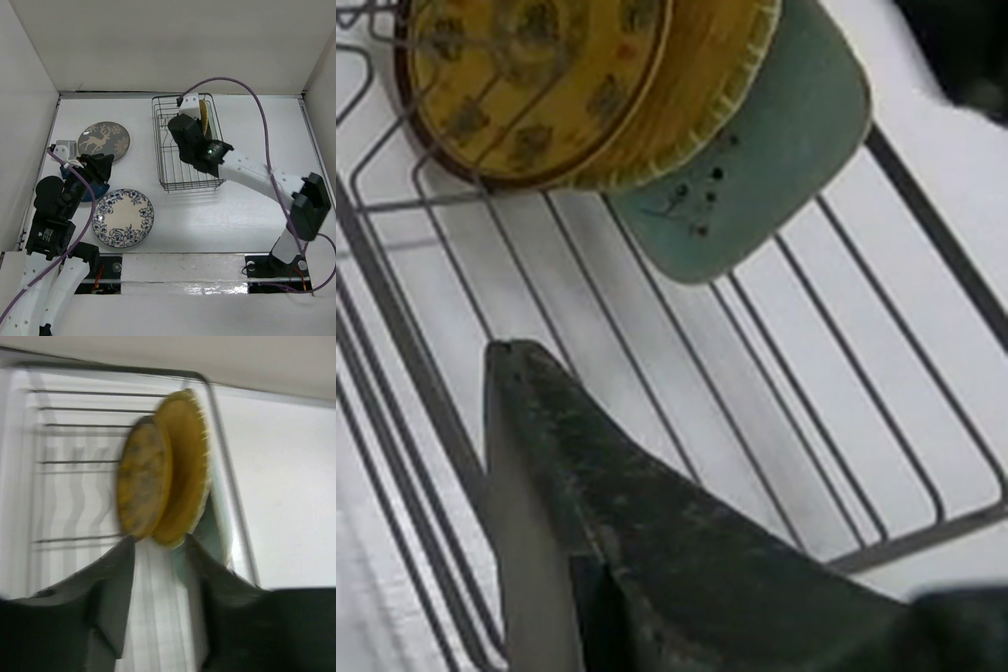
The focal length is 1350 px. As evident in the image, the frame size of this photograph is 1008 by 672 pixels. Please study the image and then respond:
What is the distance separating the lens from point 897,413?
2.125 ft

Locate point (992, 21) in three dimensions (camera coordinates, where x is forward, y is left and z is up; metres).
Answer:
(0.320, -0.072, 0.072)

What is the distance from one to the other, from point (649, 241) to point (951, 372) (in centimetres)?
18.3

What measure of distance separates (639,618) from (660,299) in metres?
0.536

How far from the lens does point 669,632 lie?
0.071 metres

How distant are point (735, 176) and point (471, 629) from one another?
0.204 meters

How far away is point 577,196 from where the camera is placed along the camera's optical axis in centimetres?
61.9

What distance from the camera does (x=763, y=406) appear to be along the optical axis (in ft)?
1.992

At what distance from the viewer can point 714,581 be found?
0.083 meters

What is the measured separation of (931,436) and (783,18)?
0.224m

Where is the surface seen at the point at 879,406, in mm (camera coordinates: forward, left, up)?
(640, -90, -30)

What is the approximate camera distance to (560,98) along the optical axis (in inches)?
21.87

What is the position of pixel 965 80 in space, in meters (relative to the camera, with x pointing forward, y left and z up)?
(0.330, -0.068, 0.061)

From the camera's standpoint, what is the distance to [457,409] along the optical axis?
20.46 inches

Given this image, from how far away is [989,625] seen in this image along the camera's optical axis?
3.6cm

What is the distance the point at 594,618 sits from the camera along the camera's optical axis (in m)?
0.077

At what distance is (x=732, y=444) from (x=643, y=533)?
19.52 inches
